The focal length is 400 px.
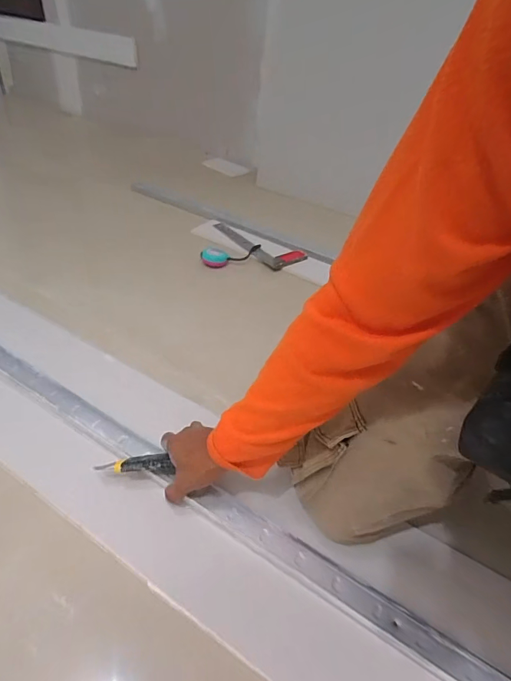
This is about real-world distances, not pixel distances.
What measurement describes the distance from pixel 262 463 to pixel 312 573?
151 millimetres

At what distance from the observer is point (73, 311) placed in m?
0.865

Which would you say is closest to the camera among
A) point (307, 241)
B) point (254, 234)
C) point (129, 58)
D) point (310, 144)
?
point (254, 234)

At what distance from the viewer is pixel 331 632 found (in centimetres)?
46.1

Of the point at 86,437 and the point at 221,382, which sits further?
the point at 221,382

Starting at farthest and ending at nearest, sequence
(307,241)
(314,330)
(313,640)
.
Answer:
(307,241) → (313,640) → (314,330)

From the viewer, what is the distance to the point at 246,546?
511 millimetres

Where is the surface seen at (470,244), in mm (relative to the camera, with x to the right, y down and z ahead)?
(124, -55, 233)

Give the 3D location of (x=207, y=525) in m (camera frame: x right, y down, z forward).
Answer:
(-0.068, 0.254, 0.537)

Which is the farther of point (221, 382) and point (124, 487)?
point (221, 382)

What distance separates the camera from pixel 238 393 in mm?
722

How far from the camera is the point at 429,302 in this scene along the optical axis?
0.275m

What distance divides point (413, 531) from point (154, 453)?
0.387 m

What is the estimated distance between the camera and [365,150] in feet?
5.827

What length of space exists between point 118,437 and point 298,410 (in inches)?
13.11

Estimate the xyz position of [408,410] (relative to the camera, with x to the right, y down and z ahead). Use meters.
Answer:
(0.164, 0.077, 0.432)

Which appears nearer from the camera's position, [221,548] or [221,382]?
[221,548]

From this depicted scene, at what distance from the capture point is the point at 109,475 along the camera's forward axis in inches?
22.30

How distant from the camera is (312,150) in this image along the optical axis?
1758mm

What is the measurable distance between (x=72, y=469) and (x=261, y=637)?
1.106 feet

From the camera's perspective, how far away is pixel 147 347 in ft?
2.607

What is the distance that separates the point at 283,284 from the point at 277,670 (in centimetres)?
78.4

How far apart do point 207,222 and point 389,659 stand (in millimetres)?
1127
